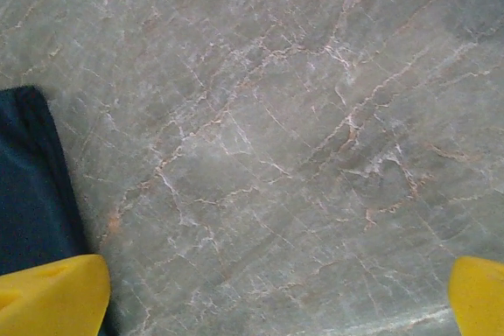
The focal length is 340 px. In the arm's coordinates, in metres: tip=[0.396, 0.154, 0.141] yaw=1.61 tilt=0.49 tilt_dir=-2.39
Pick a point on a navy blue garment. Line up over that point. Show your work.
Navy blue garment: at (38, 223)
Going straight down, the gripper lands at: (345, 185)
Gap right in the image ≈ -0.237 m
Gap up in the image ≈ -0.043 m
Image right, in the arm's axes = (cos(yaw), sin(yaw)) = (cos(1.61), sin(1.61)) = (-0.039, 0.999)
Image up, in the arm's axes = (-sin(yaw), cos(yaw)) = (-0.999, -0.039)
Move = gap right × image right + gap up × image up = -0.237 × (-0.039, 0.999) + (-0.043) × (-0.999, -0.039) = (0.052, -0.235) m
Target = tip + move = (0.396, 0.154) + (0.052, -0.235) = (0.448, -0.081) m
Length of the move = √(0.052² + (-0.235)²) = 0.241 m
Already lined up (within 0.02 m)? 0.241 ≥ 0.02, so no
